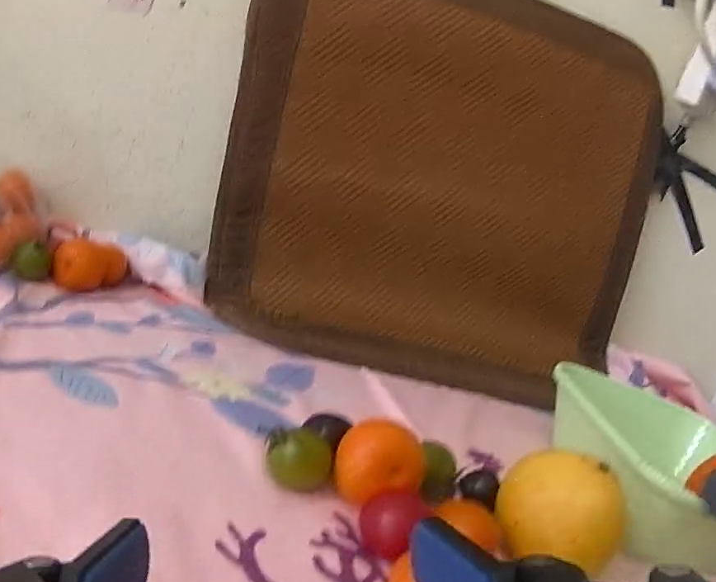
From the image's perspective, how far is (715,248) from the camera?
61.1cm

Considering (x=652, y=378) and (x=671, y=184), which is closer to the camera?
(x=671, y=184)

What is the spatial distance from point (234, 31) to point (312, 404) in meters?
0.29

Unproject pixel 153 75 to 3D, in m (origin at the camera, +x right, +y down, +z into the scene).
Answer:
(-0.150, -0.169, 0.432)

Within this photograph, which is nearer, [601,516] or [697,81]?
[601,516]

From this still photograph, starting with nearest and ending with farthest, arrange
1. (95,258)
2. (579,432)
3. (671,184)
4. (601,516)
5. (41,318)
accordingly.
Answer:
(601,516) < (41,318) < (579,432) < (95,258) < (671,184)

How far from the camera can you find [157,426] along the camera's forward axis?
0.858 ft

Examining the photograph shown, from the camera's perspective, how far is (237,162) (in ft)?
1.52

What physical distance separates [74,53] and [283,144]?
17.8 cm

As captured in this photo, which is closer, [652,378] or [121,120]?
[121,120]

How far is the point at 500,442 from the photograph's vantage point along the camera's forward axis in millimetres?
380

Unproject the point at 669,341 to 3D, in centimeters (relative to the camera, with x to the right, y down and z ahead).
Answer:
(35.6, 4.5, 63.8)

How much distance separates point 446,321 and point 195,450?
312mm

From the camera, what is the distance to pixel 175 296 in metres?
0.44

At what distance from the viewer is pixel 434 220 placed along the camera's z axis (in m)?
0.50

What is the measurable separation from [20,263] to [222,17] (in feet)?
0.77

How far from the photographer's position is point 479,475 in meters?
0.28

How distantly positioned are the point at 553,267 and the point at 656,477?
0.949ft

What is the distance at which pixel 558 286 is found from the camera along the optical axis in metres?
0.55

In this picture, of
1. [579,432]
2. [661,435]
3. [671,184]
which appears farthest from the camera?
[671,184]

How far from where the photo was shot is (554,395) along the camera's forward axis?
1.622 ft

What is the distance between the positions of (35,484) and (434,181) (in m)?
0.38

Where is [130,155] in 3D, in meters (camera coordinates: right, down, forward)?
(-0.173, -0.110, 0.449)
